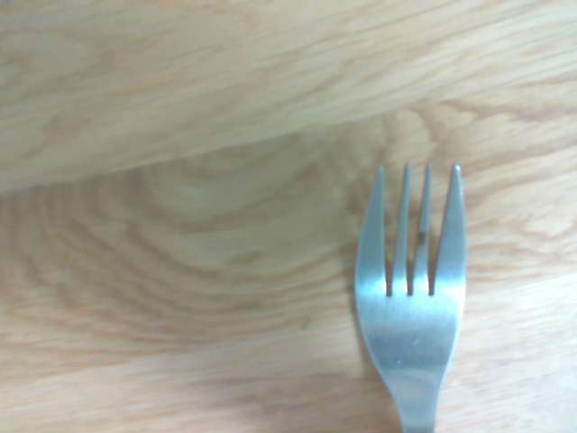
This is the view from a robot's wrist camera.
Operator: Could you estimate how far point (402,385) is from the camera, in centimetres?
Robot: 13.9 centimetres.
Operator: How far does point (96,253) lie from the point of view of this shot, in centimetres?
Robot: 14.7 centimetres.
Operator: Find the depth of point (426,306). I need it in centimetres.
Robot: Roughly 14.0 centimetres.
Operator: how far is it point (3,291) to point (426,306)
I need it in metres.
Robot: Just about 0.112 metres.
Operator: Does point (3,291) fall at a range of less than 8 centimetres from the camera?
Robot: No.
